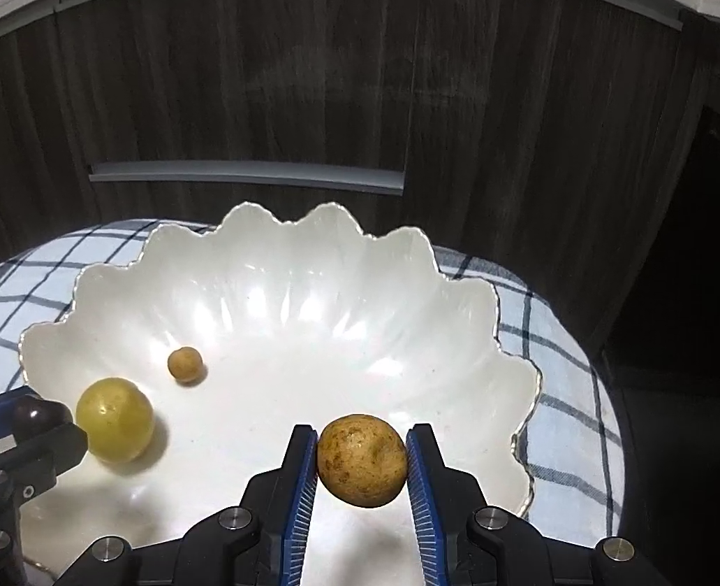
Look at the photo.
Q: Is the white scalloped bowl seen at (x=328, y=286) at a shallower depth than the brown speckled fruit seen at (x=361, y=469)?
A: No
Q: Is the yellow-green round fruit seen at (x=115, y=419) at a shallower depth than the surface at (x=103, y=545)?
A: No
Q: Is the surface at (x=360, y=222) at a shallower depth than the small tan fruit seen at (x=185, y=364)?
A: No
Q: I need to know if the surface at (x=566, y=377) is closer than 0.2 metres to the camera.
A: No
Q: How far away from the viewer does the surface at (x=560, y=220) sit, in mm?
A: 612 millimetres
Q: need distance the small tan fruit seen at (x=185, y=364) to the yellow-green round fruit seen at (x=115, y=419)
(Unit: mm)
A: 64 millimetres
